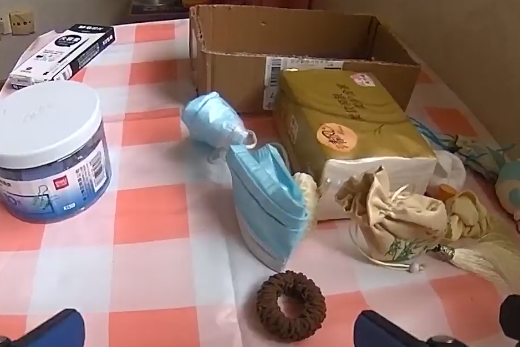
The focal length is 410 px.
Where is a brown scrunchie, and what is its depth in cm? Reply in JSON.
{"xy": [290, 284], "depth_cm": 25.3}
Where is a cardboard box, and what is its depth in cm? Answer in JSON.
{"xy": [352, 44], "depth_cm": 47.3}
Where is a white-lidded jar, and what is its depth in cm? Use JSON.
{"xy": [41, 139], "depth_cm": 26.0}
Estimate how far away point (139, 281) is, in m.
0.267
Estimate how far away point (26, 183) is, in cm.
26.8
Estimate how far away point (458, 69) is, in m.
0.457
